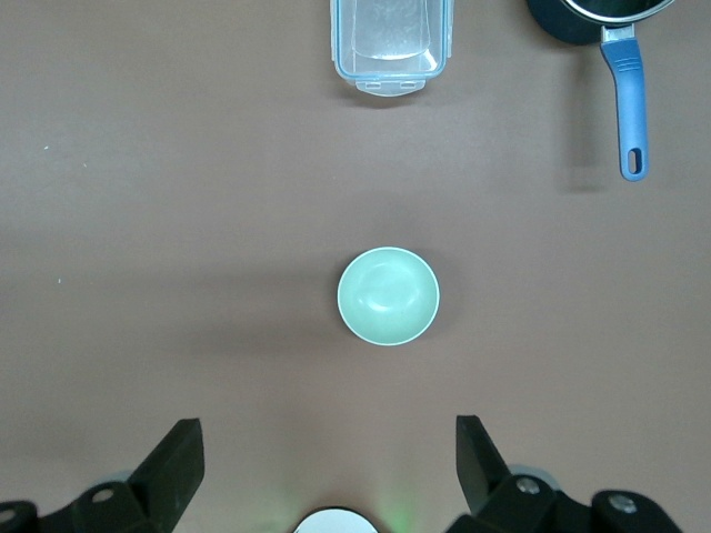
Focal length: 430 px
Q1. depth check: pixel (x=598, y=349) vs pixel (x=380, y=61), which is farther
A1. Pixel (x=598, y=349)

Q2. Range to pixel (x=311, y=227)?
A2. 61.0 centimeters

Q3. Does pixel (x=687, y=103) or pixel (x=540, y=482) sit farther from the camera?
A3. Pixel (x=687, y=103)

